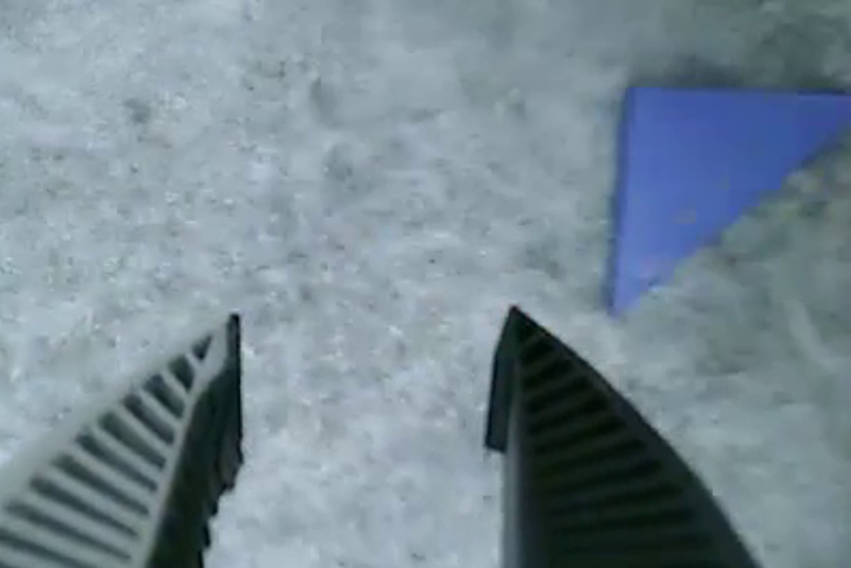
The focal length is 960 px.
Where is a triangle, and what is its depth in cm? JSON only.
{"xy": [707, 179], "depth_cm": 19.5}
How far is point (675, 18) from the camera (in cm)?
19.8
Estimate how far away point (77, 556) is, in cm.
8.4
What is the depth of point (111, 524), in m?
0.09
